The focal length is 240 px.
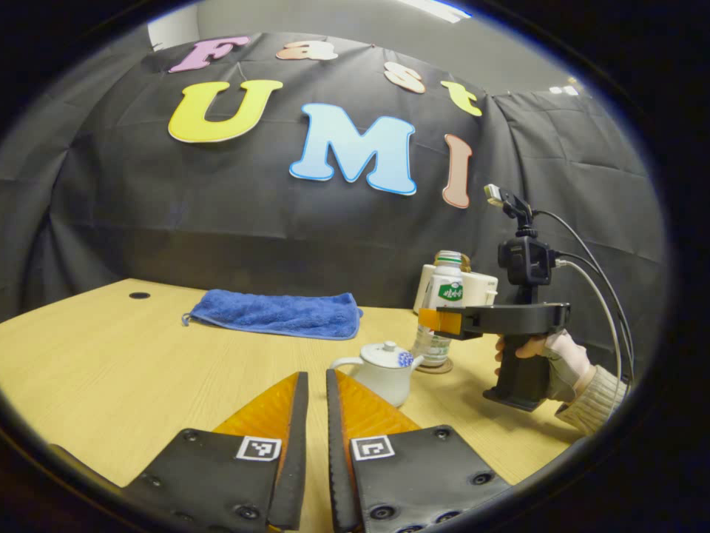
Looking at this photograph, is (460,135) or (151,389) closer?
(151,389)

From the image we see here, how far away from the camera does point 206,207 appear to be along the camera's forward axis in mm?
552

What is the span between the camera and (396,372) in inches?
9.27

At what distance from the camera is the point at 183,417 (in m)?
0.14

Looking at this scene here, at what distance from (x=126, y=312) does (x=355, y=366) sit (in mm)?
459

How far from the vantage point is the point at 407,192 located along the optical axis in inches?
27.48

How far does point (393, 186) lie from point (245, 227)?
1.479ft

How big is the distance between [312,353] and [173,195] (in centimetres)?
61.1

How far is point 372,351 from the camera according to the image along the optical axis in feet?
0.83

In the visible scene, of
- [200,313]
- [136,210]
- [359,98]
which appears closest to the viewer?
[200,313]

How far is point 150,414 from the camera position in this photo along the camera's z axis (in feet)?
0.39

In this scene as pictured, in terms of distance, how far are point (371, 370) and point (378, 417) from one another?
0.523ft

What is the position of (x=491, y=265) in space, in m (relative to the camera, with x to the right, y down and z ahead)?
(0.499, -0.007, 0.767)

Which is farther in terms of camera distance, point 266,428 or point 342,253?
point 342,253

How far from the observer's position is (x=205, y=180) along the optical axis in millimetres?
537

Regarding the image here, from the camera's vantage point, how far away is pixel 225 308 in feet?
1.34

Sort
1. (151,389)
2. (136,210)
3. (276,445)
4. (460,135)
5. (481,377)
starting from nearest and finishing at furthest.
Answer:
(276,445) → (151,389) → (481,377) → (136,210) → (460,135)

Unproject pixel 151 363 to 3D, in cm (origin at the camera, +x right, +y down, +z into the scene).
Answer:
(-26.0, 14.7, 20.2)

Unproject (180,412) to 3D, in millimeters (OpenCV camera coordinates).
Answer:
(-166, 168, 145)

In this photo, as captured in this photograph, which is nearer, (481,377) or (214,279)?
(481,377)

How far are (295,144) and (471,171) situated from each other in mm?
616

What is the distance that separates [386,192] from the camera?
0.69 metres

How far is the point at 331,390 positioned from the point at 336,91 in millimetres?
900
